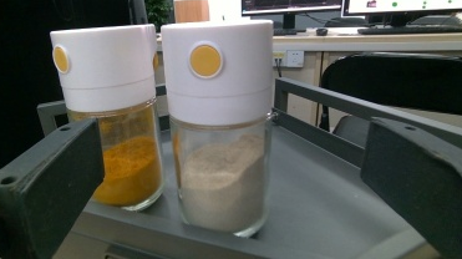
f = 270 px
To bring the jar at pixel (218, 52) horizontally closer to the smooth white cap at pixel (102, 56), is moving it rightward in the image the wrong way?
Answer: Yes
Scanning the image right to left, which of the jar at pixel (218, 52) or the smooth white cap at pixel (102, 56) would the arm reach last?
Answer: The smooth white cap
